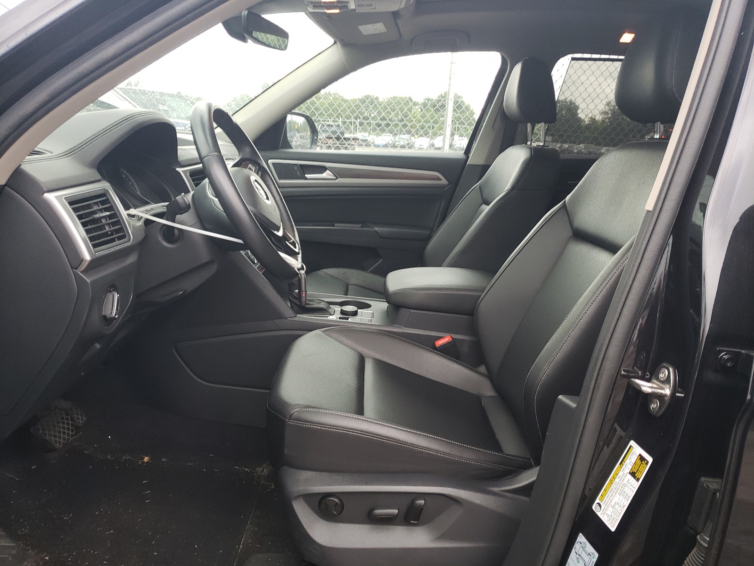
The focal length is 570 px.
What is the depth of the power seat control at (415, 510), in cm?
94.6
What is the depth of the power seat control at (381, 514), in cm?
94.8
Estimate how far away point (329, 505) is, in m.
0.936
